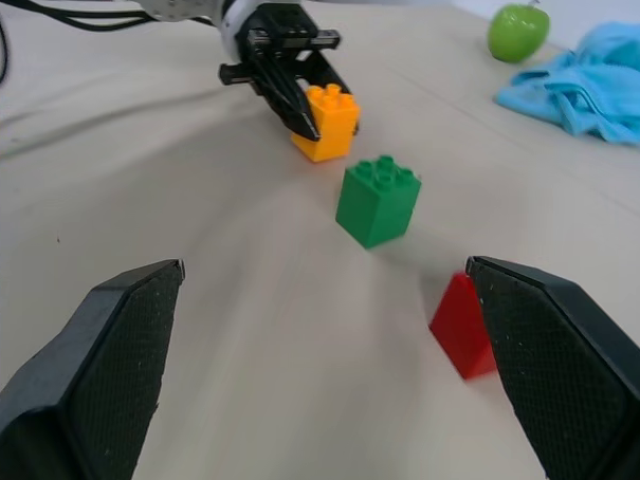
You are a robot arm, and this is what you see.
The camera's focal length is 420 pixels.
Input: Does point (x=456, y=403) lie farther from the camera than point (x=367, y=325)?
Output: Nope
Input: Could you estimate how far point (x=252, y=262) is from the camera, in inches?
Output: 8.6 inches
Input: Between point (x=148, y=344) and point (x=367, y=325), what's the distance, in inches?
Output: 5.2 inches
